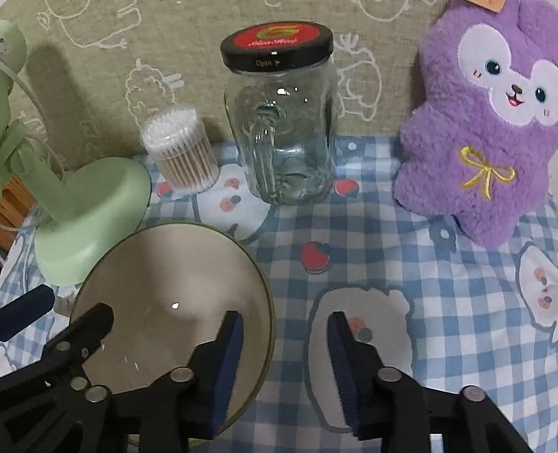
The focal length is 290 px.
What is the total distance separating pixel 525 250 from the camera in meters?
0.19

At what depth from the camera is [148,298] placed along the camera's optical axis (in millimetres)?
168

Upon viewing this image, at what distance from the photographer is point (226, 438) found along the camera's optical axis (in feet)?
0.48

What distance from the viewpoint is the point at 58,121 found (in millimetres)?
280

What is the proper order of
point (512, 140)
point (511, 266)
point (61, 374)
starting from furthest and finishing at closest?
point (511, 266), point (512, 140), point (61, 374)

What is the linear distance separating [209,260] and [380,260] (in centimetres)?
12.7

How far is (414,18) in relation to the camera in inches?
6.88

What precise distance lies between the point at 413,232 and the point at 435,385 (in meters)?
0.12

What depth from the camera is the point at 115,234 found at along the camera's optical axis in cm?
24.5

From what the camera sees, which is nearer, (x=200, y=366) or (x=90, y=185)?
(x=200, y=366)

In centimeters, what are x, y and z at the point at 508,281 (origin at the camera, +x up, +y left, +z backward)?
(-4.1, -18.9, -17.9)

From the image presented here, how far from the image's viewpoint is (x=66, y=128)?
0.29 meters

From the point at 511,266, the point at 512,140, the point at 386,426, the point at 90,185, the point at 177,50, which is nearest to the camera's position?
the point at 386,426

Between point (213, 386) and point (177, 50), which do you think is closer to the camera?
point (213, 386)

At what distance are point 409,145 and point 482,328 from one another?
0.15 metres

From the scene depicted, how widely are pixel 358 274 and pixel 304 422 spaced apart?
111 millimetres

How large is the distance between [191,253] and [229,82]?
113mm

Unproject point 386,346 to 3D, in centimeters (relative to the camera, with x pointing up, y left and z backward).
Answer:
(-7.9, -7.2, -17.1)

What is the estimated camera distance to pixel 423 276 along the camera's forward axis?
0.20 m

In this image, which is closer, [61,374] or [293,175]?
[61,374]

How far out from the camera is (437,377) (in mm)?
152

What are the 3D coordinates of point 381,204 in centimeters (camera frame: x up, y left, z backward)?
(1.9, -8.8, -23.9)

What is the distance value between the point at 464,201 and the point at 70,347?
0.833 feet
